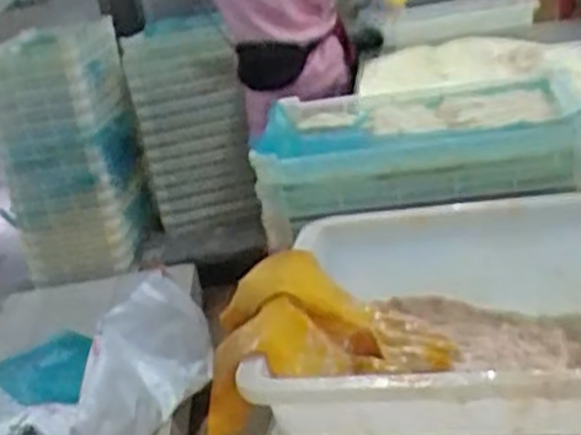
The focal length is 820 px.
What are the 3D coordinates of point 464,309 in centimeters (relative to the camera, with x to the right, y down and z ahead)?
(21.2, 11.1, 100.0)

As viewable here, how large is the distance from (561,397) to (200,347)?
1748 millimetres

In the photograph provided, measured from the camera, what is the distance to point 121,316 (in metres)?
2.50

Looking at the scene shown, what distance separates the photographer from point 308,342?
0.86 meters

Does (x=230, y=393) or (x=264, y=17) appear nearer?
(x=230, y=393)

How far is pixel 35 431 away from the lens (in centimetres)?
206.1

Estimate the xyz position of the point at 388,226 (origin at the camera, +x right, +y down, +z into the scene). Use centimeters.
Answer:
(11.6, 1.1, 97.6)

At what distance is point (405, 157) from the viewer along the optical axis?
1408 millimetres

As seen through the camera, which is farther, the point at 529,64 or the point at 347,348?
the point at 529,64

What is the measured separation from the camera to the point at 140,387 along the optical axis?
222.6 cm

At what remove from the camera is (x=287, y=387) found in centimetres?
71.9

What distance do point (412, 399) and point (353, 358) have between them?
0.650ft

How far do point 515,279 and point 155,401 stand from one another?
4.667 ft

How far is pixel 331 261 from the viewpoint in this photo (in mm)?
1055

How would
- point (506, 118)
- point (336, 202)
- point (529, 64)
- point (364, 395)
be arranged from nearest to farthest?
1. point (364, 395)
2. point (336, 202)
3. point (506, 118)
4. point (529, 64)

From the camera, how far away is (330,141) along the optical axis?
1481 millimetres

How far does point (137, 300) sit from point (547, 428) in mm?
1903

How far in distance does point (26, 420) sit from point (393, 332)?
1459 mm

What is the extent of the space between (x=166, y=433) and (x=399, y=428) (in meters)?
1.46

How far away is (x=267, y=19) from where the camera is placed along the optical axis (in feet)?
7.15

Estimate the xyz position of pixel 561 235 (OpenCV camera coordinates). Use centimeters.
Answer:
(30.9, 2.0, 93.6)

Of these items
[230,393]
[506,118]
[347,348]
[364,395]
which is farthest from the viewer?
[506,118]

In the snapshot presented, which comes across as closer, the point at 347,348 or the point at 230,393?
the point at 230,393
